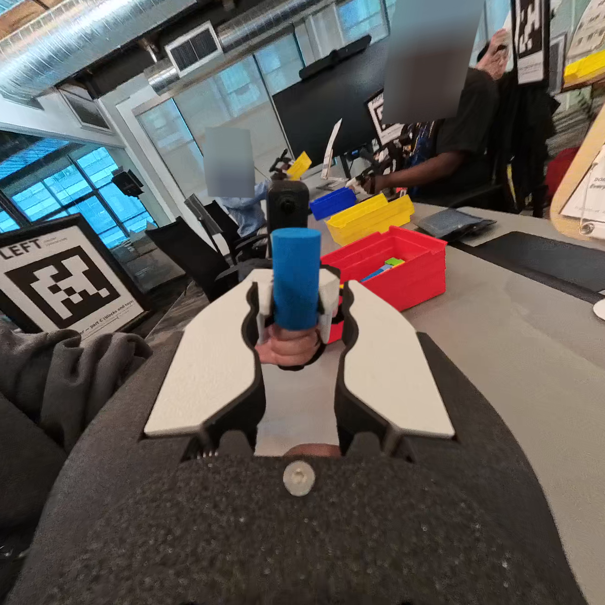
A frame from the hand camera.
(1) Compare the depth of point <193, 411> and point <242, 5>; which is closer to the camera?
A) point <242, 5>
B) point <193, 411>
Solution: B) point <193, 411>
(2) Estimate depth: point <302, 601>.
A) 0.08 metres
B) 0.17 metres
C) 0.04 metres
Solution: C) 0.04 metres
(3) Where along the depth axis is point <115, 192>, counting from the camera?
A) 4.48 metres
B) 2.35 metres
C) 8.55 metres
Solution: A) 4.48 metres
(4) Need to know the nearer one: point <357, 366> or point <263, 135>.
A) point <263, 135>
B) point <357, 366>
Solution: B) point <357, 366>
